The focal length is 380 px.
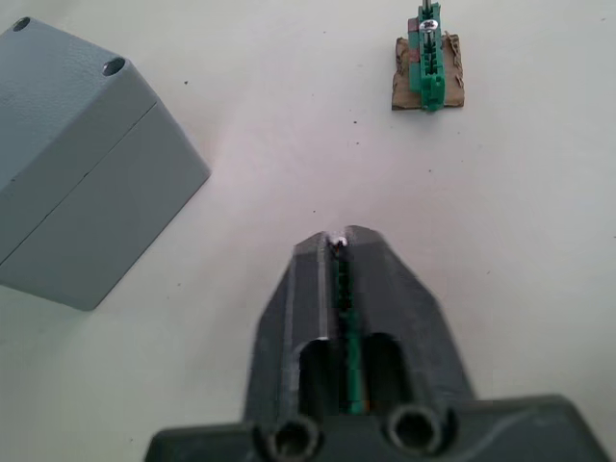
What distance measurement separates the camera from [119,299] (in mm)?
124

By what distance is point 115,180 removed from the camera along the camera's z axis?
11.7cm

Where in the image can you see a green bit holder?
(346, 319)

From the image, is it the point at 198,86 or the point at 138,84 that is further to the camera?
the point at 198,86

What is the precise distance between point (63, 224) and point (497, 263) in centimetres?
13.0

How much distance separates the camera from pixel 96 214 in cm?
11.8

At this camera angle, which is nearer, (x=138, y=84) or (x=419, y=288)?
(x=419, y=288)

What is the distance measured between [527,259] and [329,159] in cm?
7.3

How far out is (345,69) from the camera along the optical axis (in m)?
0.160

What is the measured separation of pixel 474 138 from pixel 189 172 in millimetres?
104

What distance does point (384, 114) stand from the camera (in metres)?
0.145

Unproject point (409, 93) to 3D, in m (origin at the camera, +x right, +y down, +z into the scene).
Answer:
(0.039, -0.052, 0.145)

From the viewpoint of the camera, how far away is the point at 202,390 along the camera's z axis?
0.351ft

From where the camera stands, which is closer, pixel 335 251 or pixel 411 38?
pixel 335 251

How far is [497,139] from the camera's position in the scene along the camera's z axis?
13.3 cm

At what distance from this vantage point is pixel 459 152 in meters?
0.132

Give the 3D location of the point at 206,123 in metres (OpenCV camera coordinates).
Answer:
(-0.043, -0.044, 0.156)

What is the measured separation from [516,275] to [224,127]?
0.390ft
